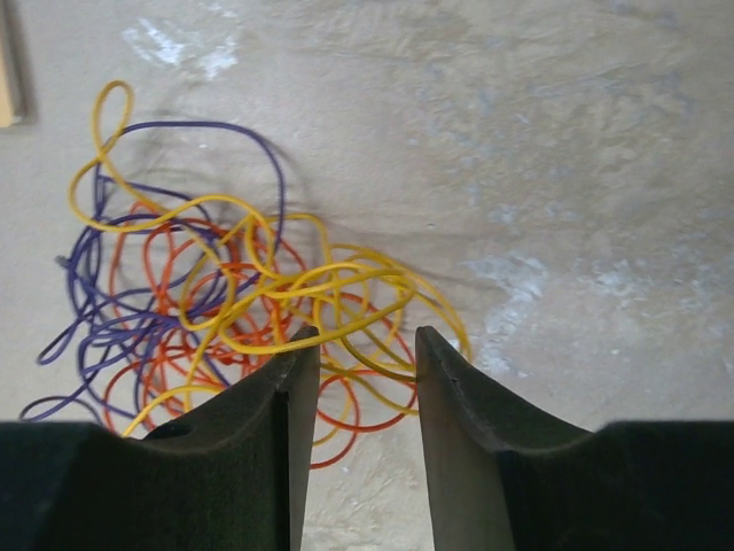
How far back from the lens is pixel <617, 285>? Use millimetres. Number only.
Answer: 183
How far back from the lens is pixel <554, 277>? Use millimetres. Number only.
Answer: 187
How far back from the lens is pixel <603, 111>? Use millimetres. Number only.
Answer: 166
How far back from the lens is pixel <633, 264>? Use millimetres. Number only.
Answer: 180
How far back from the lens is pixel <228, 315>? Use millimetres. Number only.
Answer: 195
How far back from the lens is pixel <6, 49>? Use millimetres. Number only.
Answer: 194
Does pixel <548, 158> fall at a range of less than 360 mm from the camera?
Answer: yep
